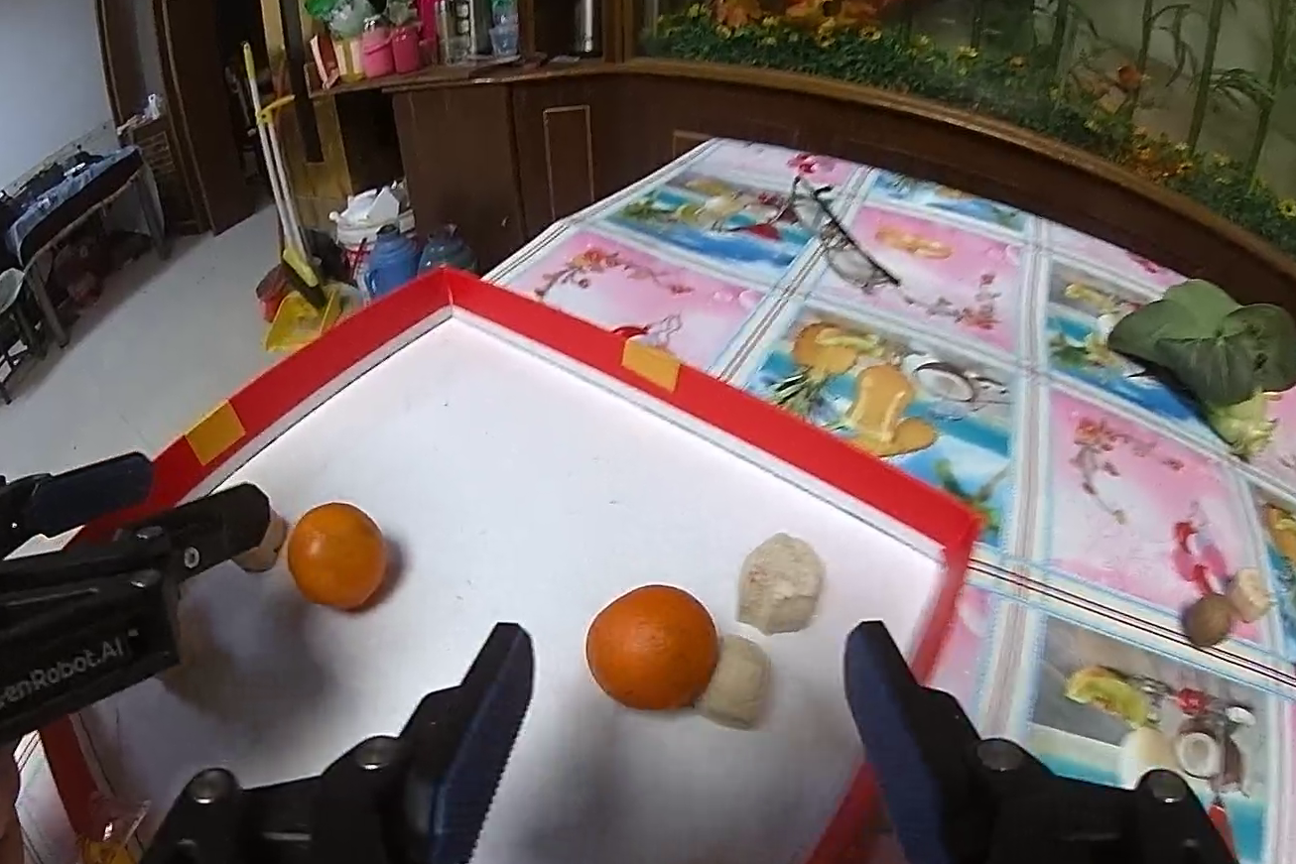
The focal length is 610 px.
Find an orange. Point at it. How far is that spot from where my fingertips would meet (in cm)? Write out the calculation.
Where the fingertips would meet: pixel (690, 649), depth ≈ 12.9 cm
Orange: pixel (651, 643), depth ≈ 13.8 cm
Forward = object depth - fingertip depth = 13.8 - 12.9 = 0.9 cm
Right of the fingertips ≈ -0.9 cm
Down from the fingertips ≈ 0.1 cm
Distance = √(forward² + right² + down²) = √(0.9² + (-0.9)² + 0.1²) = 1.3 cm
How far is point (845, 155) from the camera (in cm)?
99.8
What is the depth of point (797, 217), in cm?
38.8
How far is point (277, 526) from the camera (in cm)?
17.7
